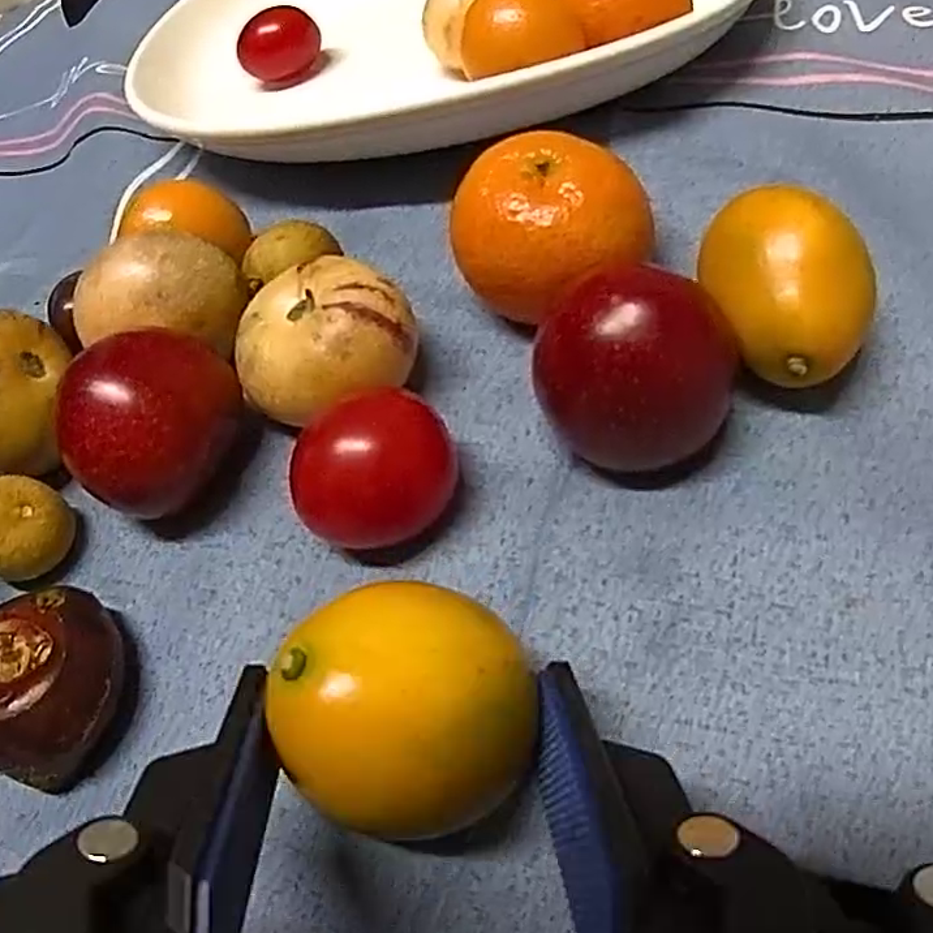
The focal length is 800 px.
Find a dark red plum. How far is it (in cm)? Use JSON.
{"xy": [635, 365], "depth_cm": 12.9}
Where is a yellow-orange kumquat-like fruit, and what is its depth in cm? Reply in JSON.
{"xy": [404, 708], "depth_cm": 9.7}
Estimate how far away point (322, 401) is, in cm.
16.1
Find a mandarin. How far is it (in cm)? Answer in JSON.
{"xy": [550, 222], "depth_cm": 15.4}
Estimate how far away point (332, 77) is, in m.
0.273
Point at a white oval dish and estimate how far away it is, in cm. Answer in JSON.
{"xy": [214, 76], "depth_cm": 29.6}
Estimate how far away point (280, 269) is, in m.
0.187
